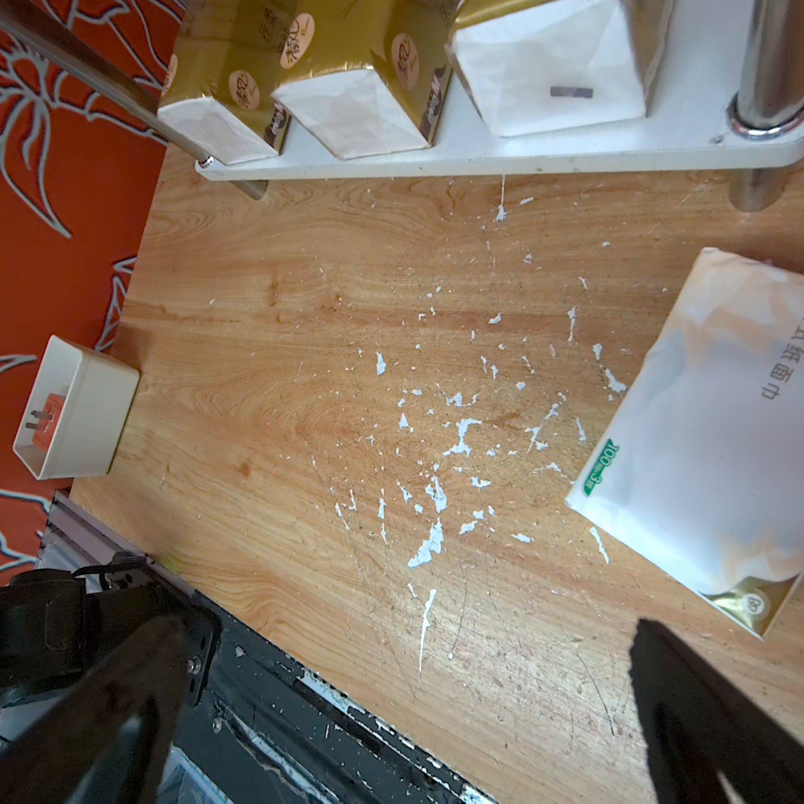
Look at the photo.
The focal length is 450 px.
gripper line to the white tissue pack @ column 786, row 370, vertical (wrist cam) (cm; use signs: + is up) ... +1.4
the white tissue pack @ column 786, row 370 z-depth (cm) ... 18.3
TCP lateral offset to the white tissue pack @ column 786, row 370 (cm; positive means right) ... +15.1
